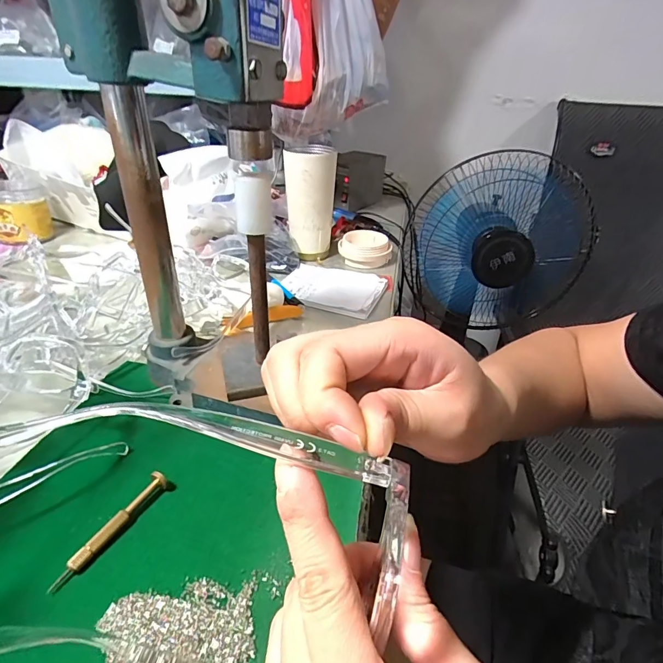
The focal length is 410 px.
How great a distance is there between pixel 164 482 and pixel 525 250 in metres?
0.656

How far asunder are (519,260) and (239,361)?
0.546 m

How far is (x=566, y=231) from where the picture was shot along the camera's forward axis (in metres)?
0.762

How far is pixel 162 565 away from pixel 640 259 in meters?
1.218

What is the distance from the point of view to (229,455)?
336 mm

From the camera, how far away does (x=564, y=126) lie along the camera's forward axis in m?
1.022

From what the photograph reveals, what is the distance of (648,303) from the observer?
1070 mm

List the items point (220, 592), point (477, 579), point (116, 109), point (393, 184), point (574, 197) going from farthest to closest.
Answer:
point (393, 184), point (574, 197), point (477, 579), point (116, 109), point (220, 592)

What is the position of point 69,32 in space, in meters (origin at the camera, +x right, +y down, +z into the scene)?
(-0.176, -0.201, 0.274)

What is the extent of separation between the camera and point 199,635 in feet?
0.749

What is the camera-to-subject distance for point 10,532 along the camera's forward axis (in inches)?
11.12

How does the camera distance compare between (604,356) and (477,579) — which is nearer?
(604,356)

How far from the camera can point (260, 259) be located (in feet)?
1.053

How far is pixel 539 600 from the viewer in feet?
1.386

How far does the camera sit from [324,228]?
2.177 ft

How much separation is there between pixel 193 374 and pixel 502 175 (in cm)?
65.6

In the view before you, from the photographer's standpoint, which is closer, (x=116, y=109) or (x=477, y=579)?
(x=116, y=109)

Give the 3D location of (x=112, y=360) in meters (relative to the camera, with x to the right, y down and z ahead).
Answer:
(-0.233, 0.031, 0.435)

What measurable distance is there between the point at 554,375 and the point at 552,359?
0.015 m

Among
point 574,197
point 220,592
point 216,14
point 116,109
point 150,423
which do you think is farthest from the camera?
point 574,197

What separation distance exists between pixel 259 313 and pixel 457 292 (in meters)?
0.522

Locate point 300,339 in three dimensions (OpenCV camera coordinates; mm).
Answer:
(-13, 3, 170)

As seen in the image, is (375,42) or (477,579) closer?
(477,579)
